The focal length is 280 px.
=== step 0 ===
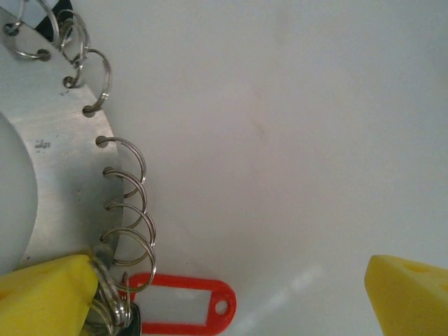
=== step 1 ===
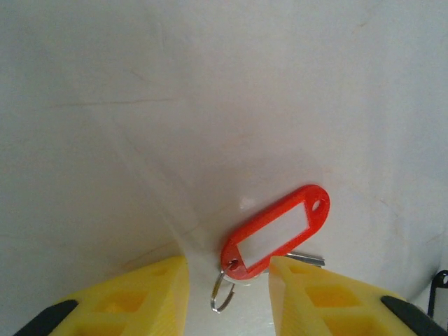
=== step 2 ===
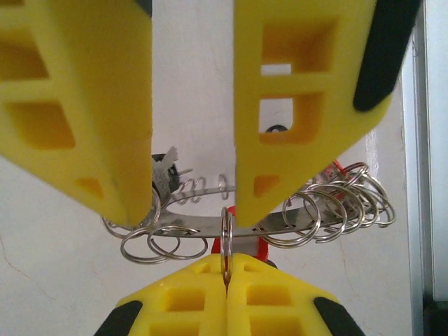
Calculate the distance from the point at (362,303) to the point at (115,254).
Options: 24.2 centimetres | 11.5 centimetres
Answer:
24.2 centimetres
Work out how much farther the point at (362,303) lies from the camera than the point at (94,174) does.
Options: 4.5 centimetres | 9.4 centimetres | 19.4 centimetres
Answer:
19.4 centimetres
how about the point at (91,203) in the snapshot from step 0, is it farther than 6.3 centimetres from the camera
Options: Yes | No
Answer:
Yes
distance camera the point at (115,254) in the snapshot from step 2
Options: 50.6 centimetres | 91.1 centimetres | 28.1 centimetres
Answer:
28.1 centimetres
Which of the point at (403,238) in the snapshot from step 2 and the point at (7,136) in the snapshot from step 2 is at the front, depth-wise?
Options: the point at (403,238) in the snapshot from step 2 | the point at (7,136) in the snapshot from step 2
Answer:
the point at (7,136) in the snapshot from step 2
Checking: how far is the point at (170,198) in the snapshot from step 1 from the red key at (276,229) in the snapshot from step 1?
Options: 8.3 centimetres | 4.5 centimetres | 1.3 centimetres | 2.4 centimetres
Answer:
4.5 centimetres
